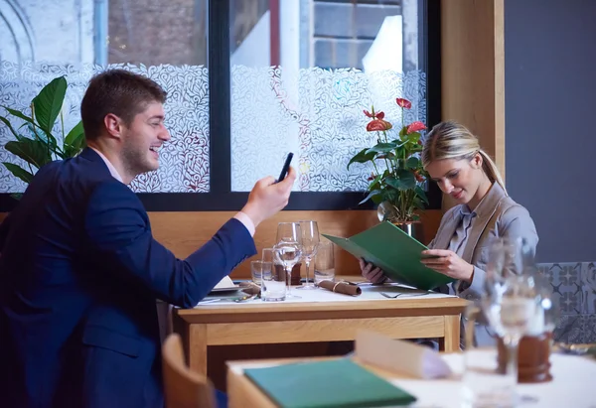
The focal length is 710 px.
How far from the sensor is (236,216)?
1882mm

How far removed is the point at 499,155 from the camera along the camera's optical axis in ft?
9.09

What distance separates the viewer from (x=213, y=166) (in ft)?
10.4

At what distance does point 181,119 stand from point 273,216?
1.97 feet

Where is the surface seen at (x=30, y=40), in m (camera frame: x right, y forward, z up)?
(-1.15, 3.05, 0.71)

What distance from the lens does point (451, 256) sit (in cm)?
216

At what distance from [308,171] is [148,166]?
1.37m

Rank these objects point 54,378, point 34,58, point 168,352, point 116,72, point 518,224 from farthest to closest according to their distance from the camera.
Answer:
point 34,58 → point 518,224 → point 116,72 → point 54,378 → point 168,352

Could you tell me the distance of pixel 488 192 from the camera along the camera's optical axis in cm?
252

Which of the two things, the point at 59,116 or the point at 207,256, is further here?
the point at 59,116

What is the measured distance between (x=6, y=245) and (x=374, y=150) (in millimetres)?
1664

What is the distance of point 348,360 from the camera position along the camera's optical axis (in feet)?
3.94

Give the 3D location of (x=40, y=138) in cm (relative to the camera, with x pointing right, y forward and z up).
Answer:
(-104, 285, 26)

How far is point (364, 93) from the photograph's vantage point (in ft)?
10.8

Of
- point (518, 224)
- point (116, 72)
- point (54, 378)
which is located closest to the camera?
point (54, 378)

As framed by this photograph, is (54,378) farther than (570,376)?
Yes

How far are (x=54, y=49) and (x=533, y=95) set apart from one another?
2.08m

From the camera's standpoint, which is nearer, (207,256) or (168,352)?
(168,352)

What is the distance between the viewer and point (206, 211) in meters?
3.14

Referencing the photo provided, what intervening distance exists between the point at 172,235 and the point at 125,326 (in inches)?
56.3

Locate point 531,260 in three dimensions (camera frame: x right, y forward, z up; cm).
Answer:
(38, 116, -9)

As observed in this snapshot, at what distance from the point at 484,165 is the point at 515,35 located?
2.62ft

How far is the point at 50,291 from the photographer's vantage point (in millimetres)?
1660
